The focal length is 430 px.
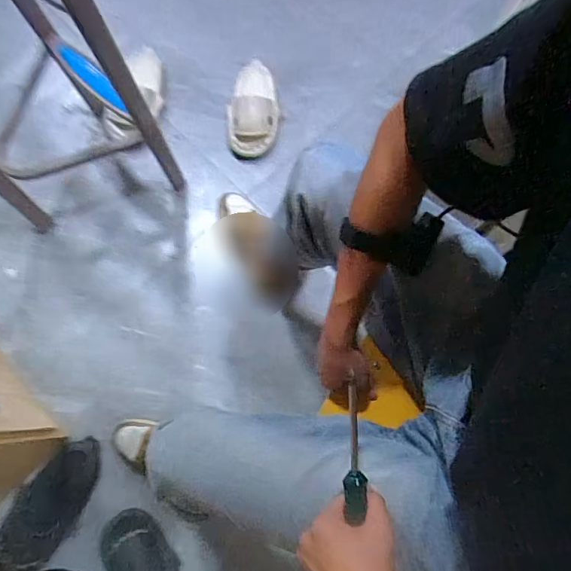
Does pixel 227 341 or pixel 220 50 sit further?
pixel 220 50

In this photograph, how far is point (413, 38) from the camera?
1239mm

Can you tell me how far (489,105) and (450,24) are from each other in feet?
3.965

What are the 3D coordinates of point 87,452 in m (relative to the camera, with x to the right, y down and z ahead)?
(-0.442, 0.370, 0.913)

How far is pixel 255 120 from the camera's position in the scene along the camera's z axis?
1.137 meters

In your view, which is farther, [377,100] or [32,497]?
[377,100]

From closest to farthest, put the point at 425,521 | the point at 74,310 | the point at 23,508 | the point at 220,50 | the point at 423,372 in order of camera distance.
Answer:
the point at 425,521 < the point at 423,372 < the point at 23,508 < the point at 74,310 < the point at 220,50

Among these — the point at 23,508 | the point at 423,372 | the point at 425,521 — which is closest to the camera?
the point at 425,521

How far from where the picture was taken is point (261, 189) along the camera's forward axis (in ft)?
3.593

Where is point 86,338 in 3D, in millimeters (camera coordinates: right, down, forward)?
(-472, 125, 984)

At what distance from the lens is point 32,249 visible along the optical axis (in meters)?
1.014

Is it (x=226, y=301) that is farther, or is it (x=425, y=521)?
(x=226, y=301)

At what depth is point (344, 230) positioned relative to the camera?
0.473 meters

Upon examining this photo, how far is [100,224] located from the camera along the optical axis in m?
1.053

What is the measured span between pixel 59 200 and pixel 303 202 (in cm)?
75.0

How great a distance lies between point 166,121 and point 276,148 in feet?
0.976

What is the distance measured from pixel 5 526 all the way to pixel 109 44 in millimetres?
921

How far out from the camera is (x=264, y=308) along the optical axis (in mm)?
1012

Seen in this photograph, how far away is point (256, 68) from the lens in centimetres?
114.3

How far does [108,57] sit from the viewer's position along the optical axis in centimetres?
67.7

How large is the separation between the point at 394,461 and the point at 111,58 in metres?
0.710

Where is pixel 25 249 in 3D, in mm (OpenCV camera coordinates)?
(-634, -87, 1014)

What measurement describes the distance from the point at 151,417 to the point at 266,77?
2.928ft
